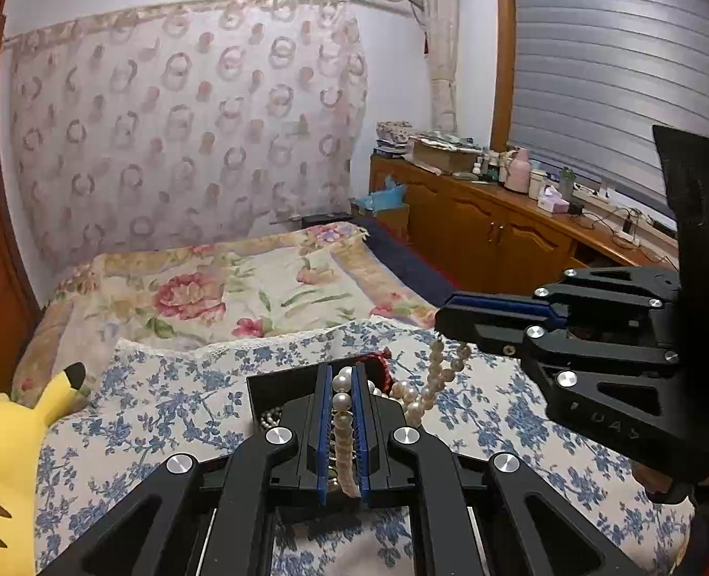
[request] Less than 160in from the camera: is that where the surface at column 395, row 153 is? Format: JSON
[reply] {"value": true}
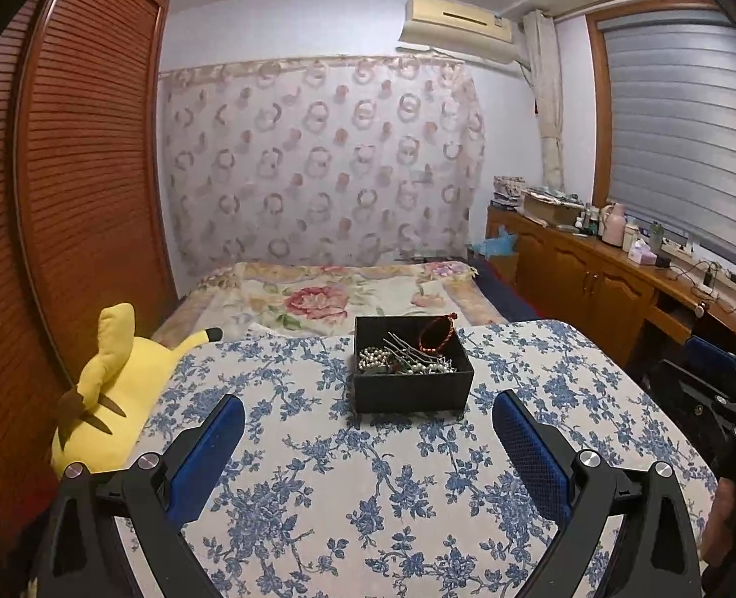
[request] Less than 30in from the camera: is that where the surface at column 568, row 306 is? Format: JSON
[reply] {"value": false}
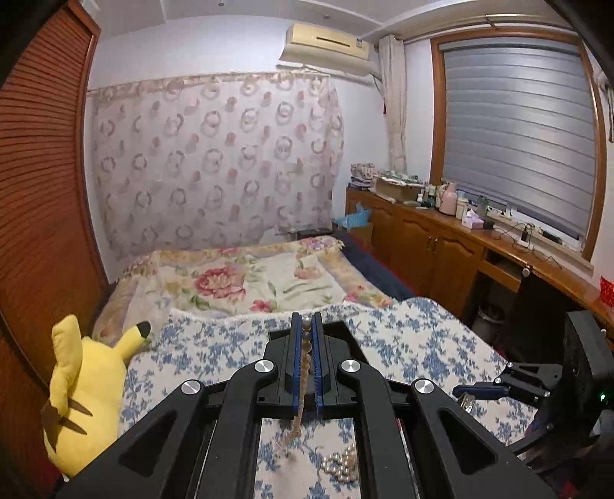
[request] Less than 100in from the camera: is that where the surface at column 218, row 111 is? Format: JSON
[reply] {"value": true}
